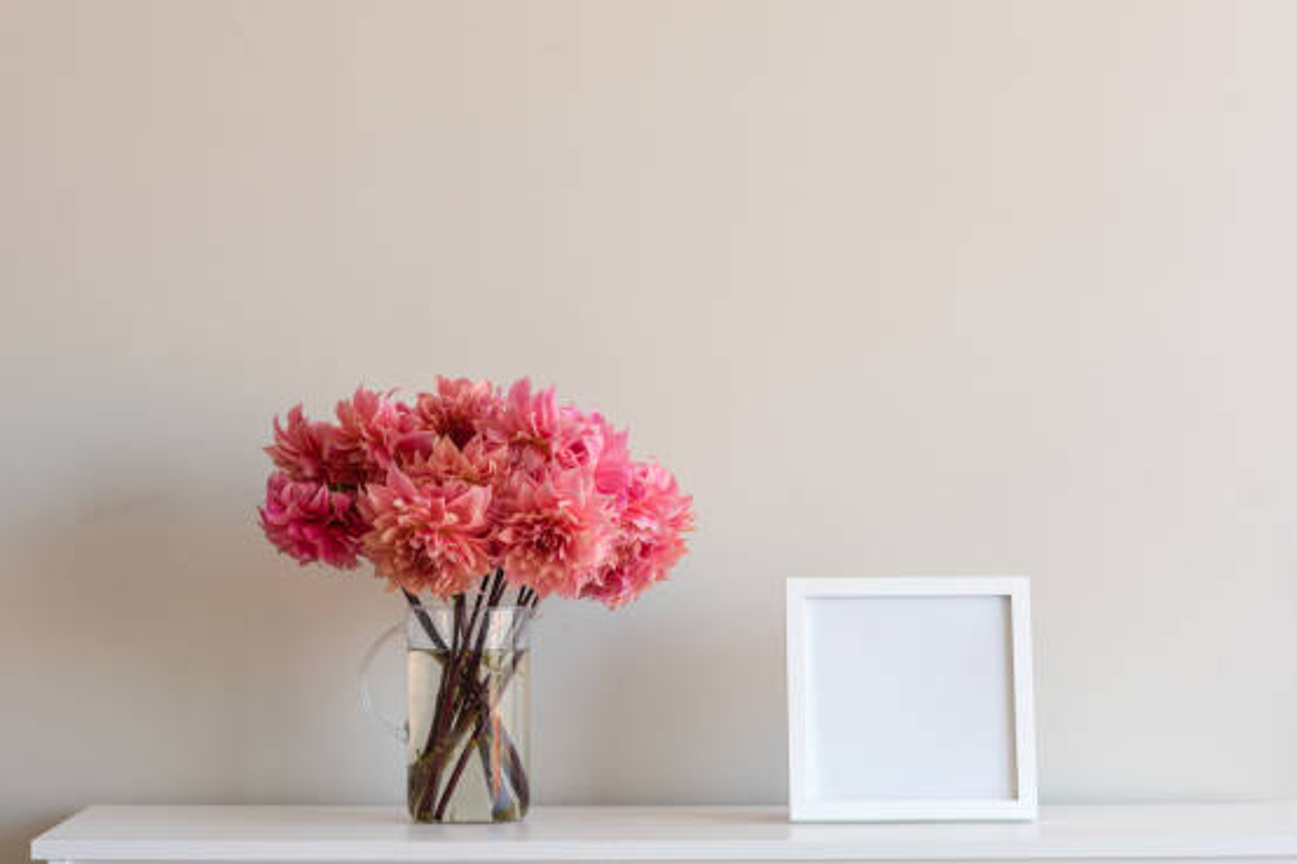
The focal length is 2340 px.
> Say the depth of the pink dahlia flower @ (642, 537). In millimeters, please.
roughly 2020 mm
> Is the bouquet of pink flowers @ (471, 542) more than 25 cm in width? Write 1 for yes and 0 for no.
1
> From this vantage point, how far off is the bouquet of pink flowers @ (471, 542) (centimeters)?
roughly 195.4 cm
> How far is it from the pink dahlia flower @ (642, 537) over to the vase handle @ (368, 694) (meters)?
roughly 0.359 m
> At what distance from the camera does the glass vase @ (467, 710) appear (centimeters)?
roughly 205.9 cm
